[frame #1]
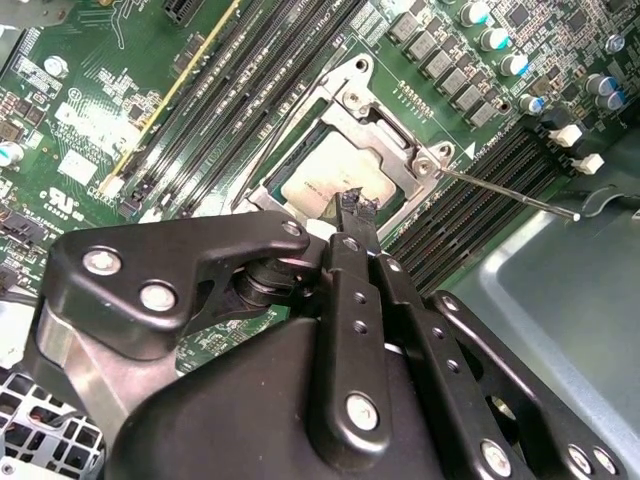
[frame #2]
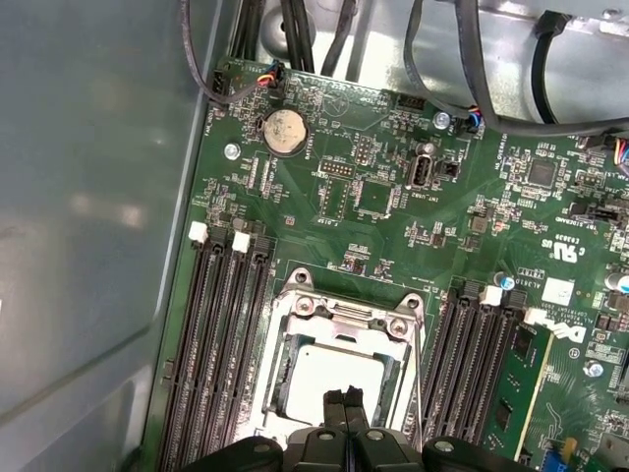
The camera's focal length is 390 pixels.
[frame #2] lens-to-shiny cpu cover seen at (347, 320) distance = 18.6 centimetres.
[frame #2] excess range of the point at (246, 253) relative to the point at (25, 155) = 8.5 centimetres.
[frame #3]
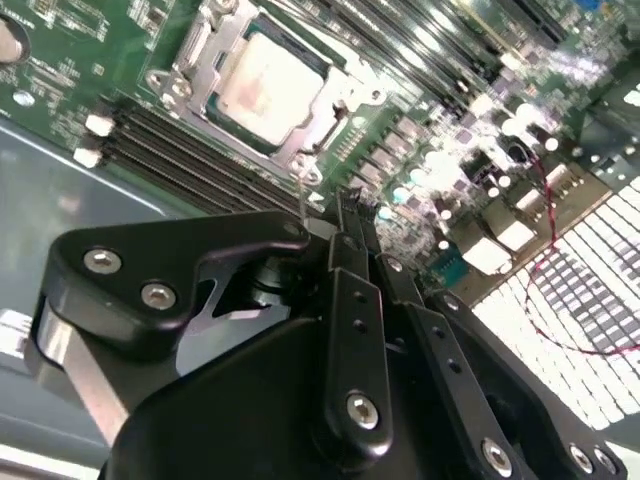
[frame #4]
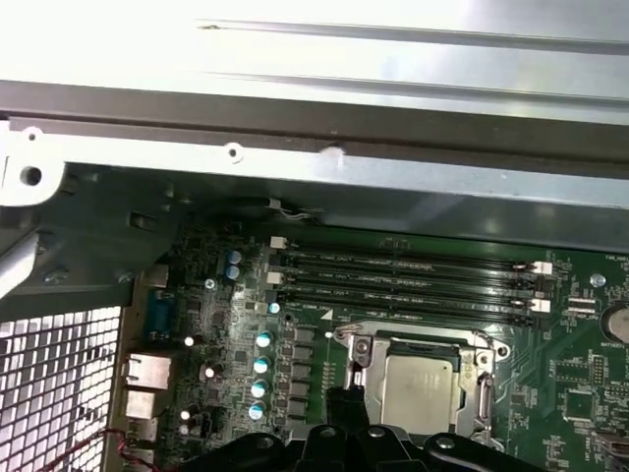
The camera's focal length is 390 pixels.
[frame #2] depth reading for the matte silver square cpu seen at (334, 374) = 18.6 centimetres.
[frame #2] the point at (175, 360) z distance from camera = 19.6 centimetres.
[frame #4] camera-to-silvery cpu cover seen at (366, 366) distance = 22.4 centimetres.
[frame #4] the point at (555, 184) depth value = 8.5 centimetres.
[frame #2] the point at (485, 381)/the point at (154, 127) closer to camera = The point at (154, 127).
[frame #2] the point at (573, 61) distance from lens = 18.7 centimetres.
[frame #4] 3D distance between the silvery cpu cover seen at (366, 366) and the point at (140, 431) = 13.3 centimetres.
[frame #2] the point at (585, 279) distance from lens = 18.4 centimetres.
